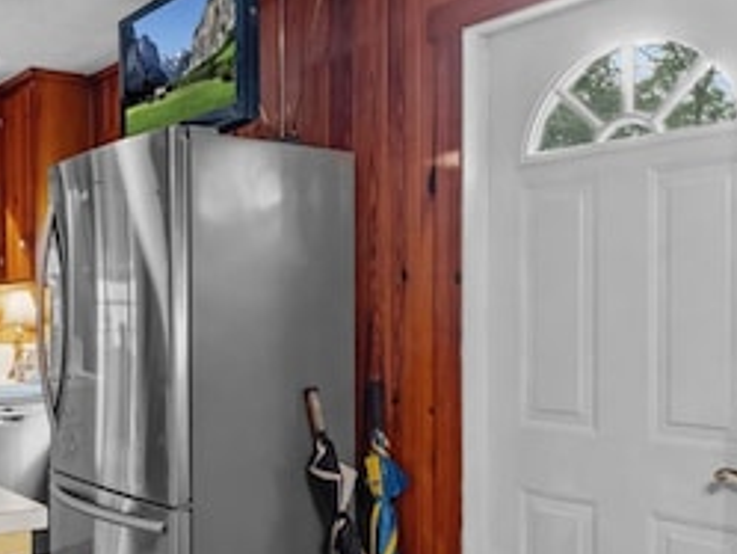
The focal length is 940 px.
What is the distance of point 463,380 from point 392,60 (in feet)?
3.29

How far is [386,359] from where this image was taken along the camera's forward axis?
2.96m

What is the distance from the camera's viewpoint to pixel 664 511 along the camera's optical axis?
2.36 meters

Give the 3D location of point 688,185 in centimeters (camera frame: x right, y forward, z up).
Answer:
(73, 234, 21)

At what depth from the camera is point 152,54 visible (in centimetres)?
324

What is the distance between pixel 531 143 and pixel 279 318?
86 cm

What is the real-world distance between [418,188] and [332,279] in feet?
1.28

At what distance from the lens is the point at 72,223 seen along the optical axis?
3.01m

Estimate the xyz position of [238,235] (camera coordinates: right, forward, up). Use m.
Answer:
(-0.39, 2.73, 0.12)

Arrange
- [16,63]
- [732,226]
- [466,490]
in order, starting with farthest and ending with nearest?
[16,63]
[466,490]
[732,226]

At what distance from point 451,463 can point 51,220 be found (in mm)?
1552

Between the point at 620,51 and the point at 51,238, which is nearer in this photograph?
the point at 620,51

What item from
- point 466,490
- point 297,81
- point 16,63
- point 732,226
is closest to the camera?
point 732,226

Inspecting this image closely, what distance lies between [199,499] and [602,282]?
1229 mm

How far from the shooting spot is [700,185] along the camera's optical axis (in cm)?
231

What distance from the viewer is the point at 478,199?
2734mm

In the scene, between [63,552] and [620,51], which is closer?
[620,51]

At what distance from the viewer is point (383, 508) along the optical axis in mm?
2712

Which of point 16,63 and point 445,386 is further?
point 16,63

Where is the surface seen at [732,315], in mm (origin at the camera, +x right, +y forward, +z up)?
(799, 2246, -91)

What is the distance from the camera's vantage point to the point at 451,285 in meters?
2.75

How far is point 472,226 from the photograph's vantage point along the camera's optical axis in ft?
8.94

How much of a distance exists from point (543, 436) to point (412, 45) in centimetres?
120
